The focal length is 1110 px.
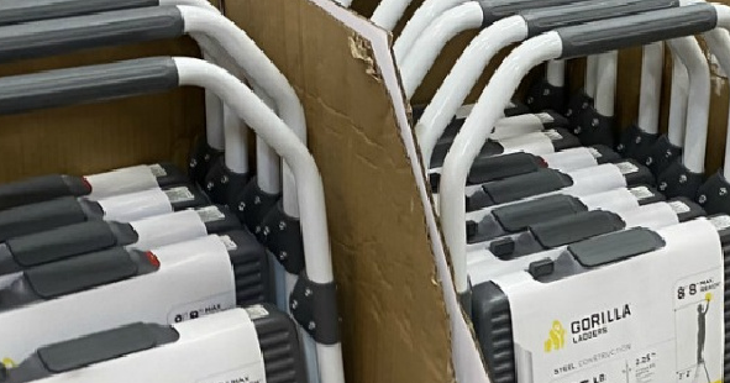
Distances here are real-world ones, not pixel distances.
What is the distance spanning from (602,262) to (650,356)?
5.0 inches

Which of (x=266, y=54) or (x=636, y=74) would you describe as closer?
(x=266, y=54)

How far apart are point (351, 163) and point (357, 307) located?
16 cm

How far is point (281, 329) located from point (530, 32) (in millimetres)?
376

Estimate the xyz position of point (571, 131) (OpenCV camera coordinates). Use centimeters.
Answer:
(28, -8, 152)

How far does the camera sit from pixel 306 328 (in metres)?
1.09

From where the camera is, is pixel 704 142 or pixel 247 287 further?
pixel 704 142

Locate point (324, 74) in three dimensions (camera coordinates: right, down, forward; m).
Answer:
(-0.04, -0.11, 1.05)

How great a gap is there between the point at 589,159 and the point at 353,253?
1.29 feet

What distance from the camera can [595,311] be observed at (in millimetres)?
1125

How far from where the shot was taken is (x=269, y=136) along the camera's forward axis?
3.27 feet

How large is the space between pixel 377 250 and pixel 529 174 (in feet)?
0.97

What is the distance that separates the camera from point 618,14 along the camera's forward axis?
1.12 metres

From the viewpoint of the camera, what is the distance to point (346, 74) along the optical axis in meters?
1.01

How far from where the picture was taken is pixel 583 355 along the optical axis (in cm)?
113

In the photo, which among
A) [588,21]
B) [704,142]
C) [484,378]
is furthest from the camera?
[704,142]

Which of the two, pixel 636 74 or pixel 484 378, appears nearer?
pixel 484 378

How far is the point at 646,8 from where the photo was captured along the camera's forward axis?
1.14 metres

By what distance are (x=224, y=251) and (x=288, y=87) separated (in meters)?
0.17

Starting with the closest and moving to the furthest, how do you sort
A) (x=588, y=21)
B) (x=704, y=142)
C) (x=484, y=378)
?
(x=484, y=378), (x=588, y=21), (x=704, y=142)

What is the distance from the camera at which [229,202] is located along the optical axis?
1.22 m

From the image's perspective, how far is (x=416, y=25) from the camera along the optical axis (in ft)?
3.92

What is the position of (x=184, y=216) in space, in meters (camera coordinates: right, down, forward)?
(-0.18, 0.03, 1.14)
